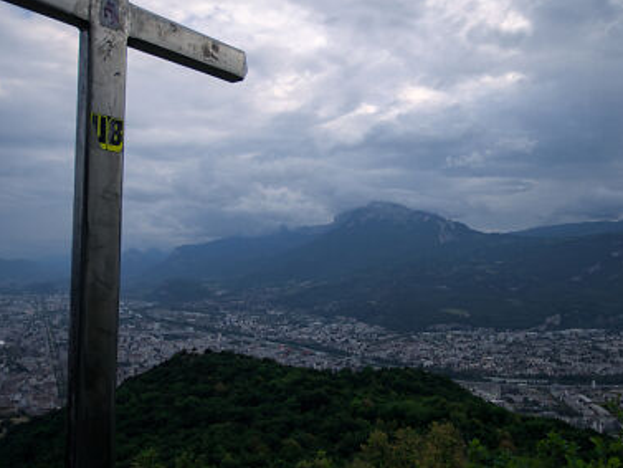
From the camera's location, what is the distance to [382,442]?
8.25 meters

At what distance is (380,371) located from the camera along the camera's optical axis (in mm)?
20752

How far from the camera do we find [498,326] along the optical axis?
210ft

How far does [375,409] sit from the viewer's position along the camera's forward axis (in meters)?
13.9

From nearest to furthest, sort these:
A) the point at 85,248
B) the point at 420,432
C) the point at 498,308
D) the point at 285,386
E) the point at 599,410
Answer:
the point at 85,248
the point at 420,432
the point at 285,386
the point at 599,410
the point at 498,308

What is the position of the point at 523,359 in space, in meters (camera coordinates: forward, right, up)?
(42.30, 21.09, -12.50)

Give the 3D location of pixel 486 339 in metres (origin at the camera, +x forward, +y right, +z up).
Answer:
(54.67, 22.36, -13.44)

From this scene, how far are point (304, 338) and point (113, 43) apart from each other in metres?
61.5

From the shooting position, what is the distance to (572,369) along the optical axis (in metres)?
36.5

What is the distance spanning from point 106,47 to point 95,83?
0.73 ft

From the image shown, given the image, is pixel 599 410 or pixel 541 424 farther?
pixel 599 410

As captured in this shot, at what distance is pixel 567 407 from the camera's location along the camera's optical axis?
2439 cm

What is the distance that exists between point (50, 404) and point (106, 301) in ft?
79.4

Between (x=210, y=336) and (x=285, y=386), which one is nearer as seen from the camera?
(x=285, y=386)

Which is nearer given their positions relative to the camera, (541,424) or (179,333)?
(541,424)

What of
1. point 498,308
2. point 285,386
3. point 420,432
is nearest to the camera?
point 420,432

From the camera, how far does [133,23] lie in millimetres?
2492

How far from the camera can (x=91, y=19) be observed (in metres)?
2.34

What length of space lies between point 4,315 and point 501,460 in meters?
66.5

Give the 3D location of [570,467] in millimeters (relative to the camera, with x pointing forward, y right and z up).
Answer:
(2830, 1760, -1580)

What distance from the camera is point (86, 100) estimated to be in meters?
2.28

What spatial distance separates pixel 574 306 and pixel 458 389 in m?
61.8

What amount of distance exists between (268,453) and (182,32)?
10.3 m
